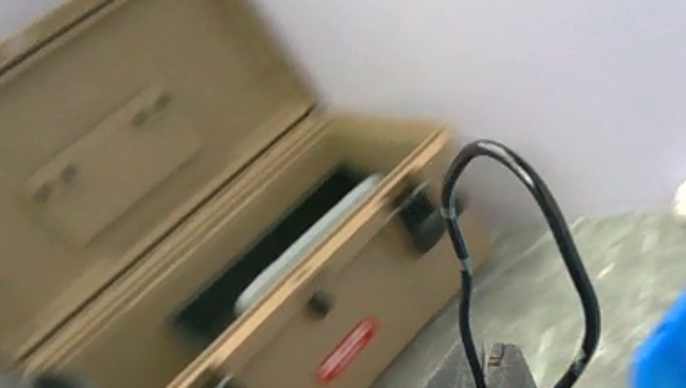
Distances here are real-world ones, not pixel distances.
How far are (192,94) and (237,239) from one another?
16.7 cm

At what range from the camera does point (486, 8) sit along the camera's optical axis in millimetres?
772

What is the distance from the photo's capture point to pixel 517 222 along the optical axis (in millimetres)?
913

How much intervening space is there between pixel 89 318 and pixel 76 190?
0.431ft

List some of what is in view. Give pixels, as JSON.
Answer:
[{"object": "single black wire", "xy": [540, 255]}]

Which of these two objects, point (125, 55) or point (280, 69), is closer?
point (125, 55)

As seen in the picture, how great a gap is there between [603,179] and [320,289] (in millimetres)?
331

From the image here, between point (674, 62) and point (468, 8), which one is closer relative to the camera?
point (674, 62)

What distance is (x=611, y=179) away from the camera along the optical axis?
817 mm

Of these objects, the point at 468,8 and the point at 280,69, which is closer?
the point at 468,8

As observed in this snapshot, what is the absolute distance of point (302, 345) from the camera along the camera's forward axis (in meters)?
0.74

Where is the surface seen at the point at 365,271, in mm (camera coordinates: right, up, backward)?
(24, -75, -764)

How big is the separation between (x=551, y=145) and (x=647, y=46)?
168 millimetres

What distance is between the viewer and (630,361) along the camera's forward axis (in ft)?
2.16

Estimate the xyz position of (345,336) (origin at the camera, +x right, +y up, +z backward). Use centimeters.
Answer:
(0.5, -13.9, -77.0)

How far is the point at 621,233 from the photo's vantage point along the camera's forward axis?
79.8 centimetres

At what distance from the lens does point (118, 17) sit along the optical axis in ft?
2.91

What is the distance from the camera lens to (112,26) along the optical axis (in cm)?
88.6
